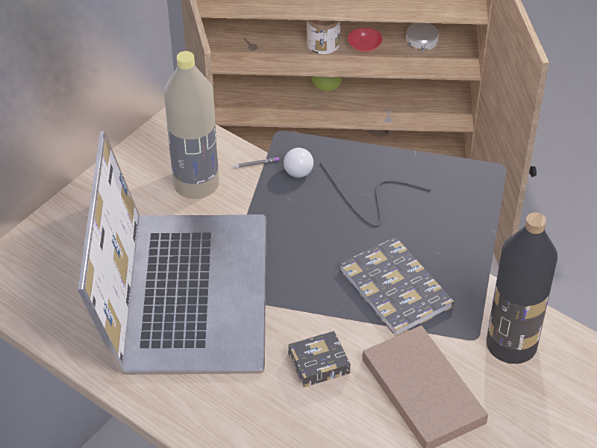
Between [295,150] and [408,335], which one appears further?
[295,150]

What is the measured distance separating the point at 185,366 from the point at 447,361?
1.435 ft

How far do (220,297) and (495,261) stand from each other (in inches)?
50.66

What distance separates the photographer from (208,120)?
2294 mm

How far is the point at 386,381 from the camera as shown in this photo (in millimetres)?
2097

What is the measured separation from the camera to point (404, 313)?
2.207 m

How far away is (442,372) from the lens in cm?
210.9

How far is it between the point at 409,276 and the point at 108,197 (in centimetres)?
54.5

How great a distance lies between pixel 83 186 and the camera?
2.442 meters

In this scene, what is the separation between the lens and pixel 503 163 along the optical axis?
317.1 cm

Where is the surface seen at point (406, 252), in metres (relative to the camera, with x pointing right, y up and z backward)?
(0.194, -0.052, -2.301)

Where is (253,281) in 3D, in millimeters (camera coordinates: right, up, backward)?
(-80, -101, -2264)

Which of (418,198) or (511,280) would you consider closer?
(511,280)

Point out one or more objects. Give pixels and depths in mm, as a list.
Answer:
- box (319, 358): 2128 mm
- bottle (191, 130): 2288 mm

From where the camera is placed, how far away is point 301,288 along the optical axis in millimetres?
2268

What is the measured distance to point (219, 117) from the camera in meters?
3.452

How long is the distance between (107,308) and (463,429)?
60.9 centimetres

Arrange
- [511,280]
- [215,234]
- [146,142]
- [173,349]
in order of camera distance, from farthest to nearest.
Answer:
1. [146,142]
2. [215,234]
3. [173,349]
4. [511,280]
